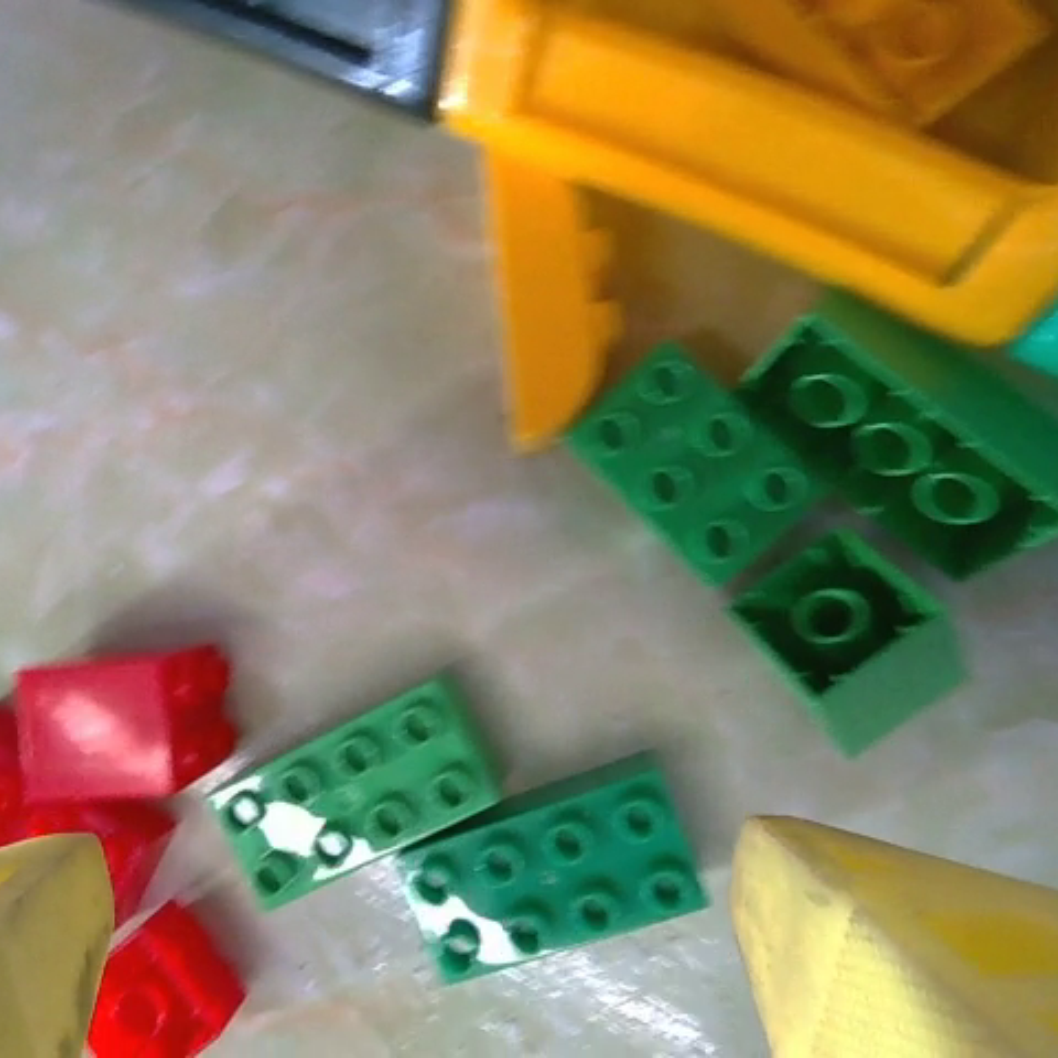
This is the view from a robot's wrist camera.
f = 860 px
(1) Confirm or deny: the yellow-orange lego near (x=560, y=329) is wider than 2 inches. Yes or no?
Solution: no
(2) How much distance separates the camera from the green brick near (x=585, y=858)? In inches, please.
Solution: about 7.3 inches
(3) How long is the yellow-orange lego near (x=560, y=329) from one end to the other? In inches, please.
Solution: about 2.1 inches
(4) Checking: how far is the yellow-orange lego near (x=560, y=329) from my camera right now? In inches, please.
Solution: about 7.0 inches
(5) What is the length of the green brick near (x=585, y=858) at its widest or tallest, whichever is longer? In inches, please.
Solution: about 2.5 inches
